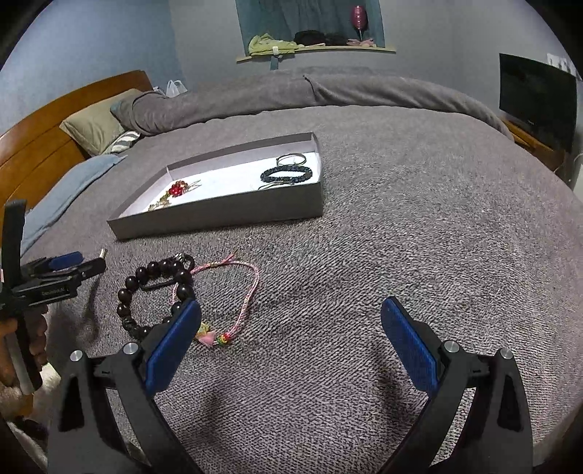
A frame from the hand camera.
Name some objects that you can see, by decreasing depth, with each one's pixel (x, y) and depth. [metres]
- white plastic bag: [174, 88]; 1.618 m
- gray blanket: [151, 113]; 0.883 m
- red beaded jewelry: [179, 187]; 0.338 m
- black beaded bracelet: [265, 177]; 0.292 m
- gray shallow box: [304, 200]; 0.203 m
- black beaded bracelet: [177, 268]; 0.175 m
- pink braided cord bracelet: [210, 338]; 0.143 m

